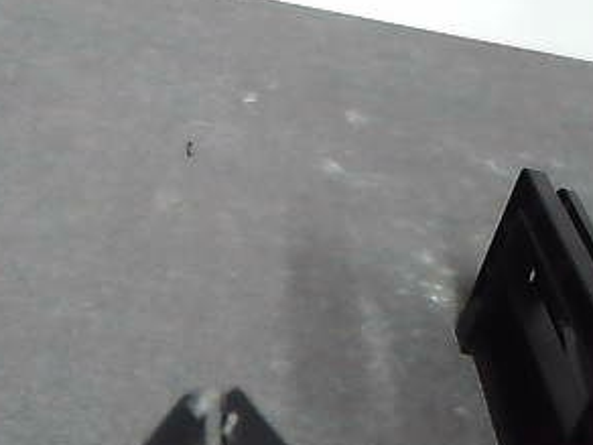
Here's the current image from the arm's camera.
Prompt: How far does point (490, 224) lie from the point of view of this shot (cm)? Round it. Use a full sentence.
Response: Point (490, 224) lies at roughly 47 centimeters from the camera.

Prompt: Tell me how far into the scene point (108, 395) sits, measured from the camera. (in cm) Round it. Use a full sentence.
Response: From the viewpoint of this photo, point (108, 395) is 31 centimeters away.

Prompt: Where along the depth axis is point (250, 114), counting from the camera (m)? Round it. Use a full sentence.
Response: Point (250, 114) lies at roughly 0.52 meters from the camera.

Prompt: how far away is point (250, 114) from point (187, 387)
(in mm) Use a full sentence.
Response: The segment joining point (187, 387) and point (250, 114) has a length of 238 millimeters.

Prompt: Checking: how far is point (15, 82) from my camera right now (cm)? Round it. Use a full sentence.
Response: Relative to the camera, point (15, 82) sits at a depth of 50 centimeters.

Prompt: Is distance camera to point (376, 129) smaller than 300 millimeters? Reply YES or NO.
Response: NO

